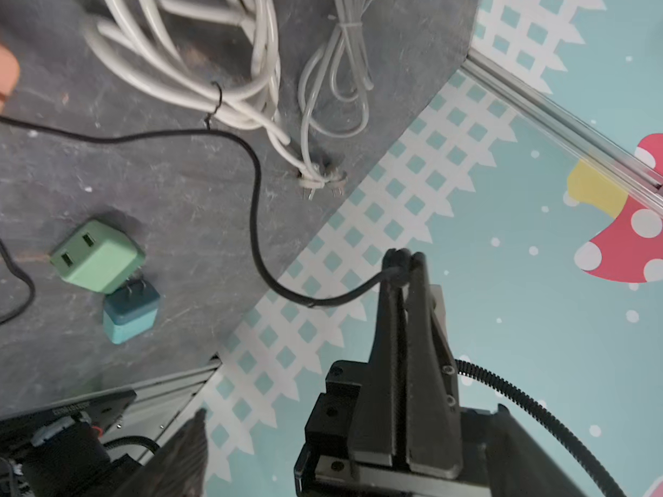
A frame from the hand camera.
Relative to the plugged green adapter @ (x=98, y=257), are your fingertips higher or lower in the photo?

lower

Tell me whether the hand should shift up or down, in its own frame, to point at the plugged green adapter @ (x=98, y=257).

down

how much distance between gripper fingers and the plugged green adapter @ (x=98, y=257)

240 millimetres

